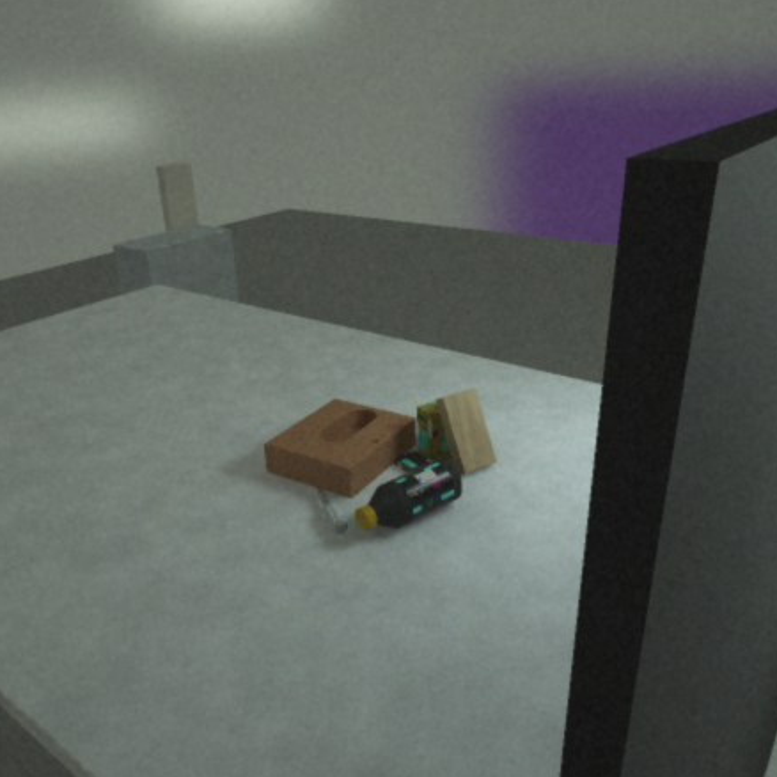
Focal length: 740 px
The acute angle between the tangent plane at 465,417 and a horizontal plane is 62 deg.
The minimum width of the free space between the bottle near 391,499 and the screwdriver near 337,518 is 0.015 m.
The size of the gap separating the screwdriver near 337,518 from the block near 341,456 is 0.015 m.
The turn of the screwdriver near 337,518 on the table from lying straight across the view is 69 deg.
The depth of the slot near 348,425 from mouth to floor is 0.031 m.
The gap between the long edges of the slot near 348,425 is 0.050 m.
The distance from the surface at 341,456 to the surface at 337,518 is 0.118 m.
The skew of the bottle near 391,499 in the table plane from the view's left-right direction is 39 deg.
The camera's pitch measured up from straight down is 66 deg.
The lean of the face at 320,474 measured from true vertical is 0 deg.
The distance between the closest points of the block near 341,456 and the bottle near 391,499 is 0.056 m.
